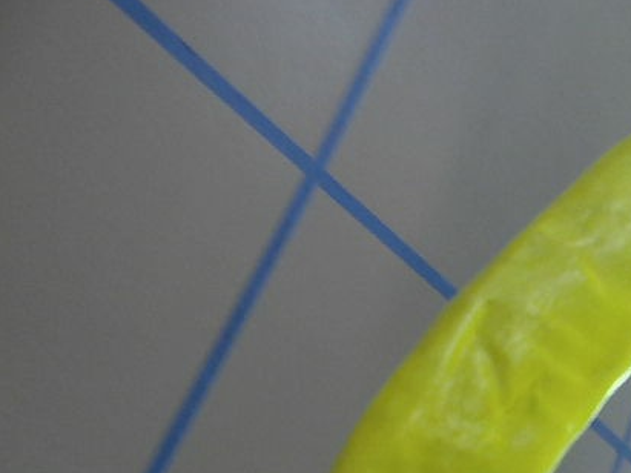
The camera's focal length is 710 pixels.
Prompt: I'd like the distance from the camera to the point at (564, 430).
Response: 169 millimeters.

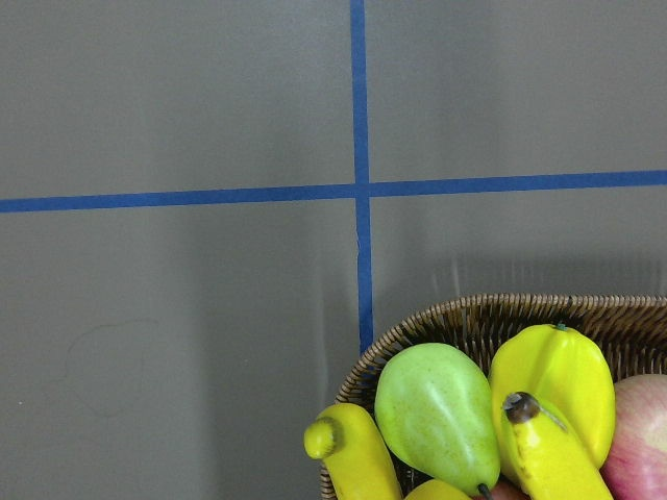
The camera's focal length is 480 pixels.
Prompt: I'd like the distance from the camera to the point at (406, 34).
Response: 339 millimeters.

